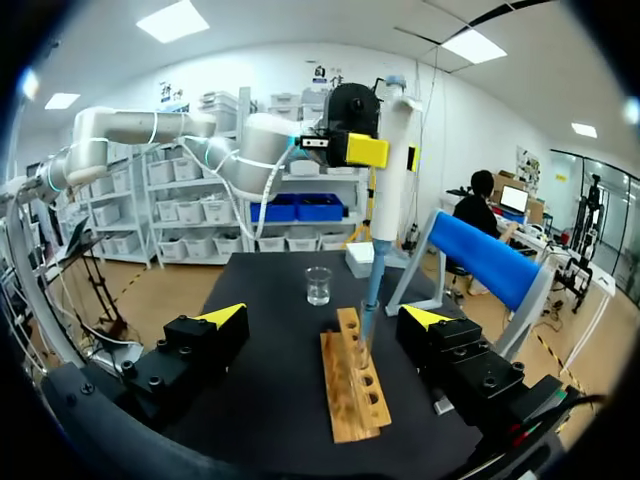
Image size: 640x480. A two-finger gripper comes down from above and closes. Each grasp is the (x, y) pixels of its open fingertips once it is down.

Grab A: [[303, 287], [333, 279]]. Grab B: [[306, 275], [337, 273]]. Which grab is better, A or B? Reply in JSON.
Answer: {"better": "A", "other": "slips"}

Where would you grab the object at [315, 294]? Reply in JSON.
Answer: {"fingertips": [[301, 283], [334, 283]]}

